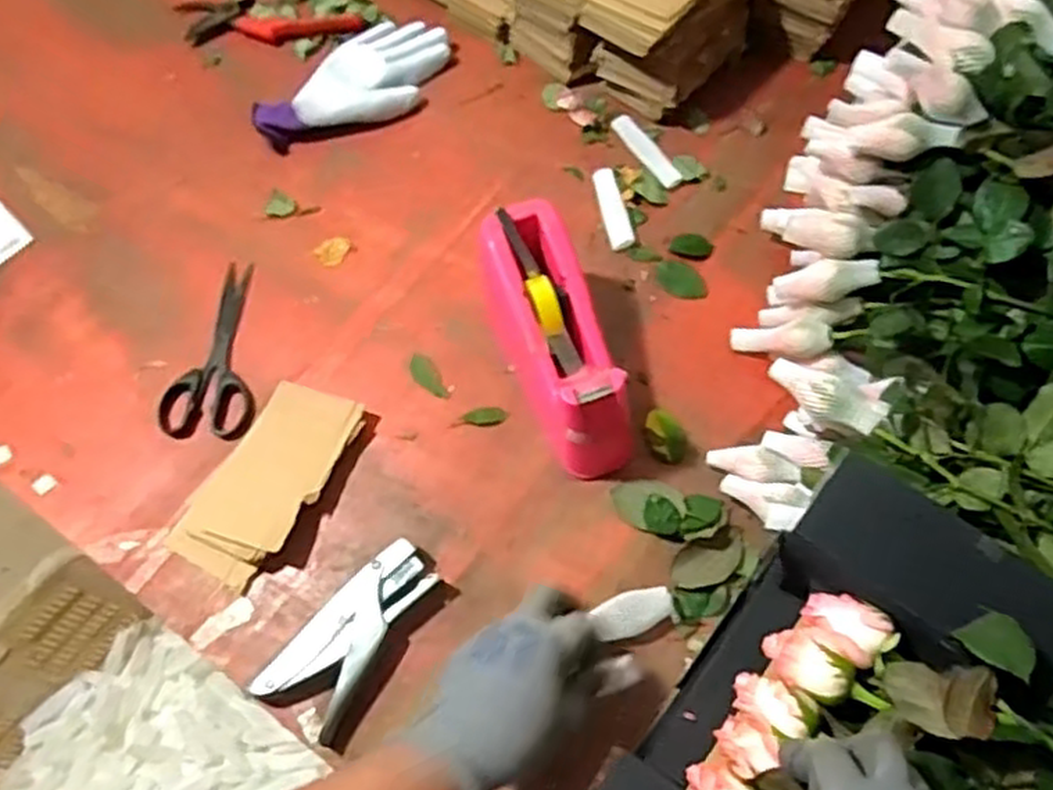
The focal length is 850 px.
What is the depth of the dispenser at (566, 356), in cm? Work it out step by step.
Edge pixels: (499, 207), (612, 475)
Physical span parallel to the image plane ≈ 23.5 cm
Span in pixels = √((612 − 499)² + (475 − 207)²) = 291 px
Distance from the camera = focal length × physical span / span in pixels = 850 × 23.5 / 291 = 68.6 cm
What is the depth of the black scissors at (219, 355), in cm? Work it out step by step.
Edge pixels: (231, 264), (230, 441)
Physical span parallel to the image plane ≈ 15.3 cm
Span in pixels = √((231 − 230)² + (441 − 264)²) = 177 px
Distance from the camera = focal length × physical span / span in pixels = 850 × 15.3 / 177 = 73.5 cm
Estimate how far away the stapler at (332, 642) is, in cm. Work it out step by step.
Edge pixels: (437, 574), (310, 738)
Physical span parallel to the image plane ≈ 15.5 cm
Span in pixels = √((437 − 310)² + (738 − 574)²) = 207 px
Distance from the camera = focal length × physical span / span in pixels = 850 × 15.5 / 207 = 63.6 cm
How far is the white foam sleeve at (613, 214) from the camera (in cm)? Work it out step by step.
Edge pixels: (599, 168), (626, 249)
Physical span parallel to the image plane ≈ 8.0 cm
Span in pixels = √((626 − 599)² + (249 − 168)²) = 85 px
Distance from the camera = focal length × physical span / span in pixels = 850 × 8.0 / 85 = 80.0 cm
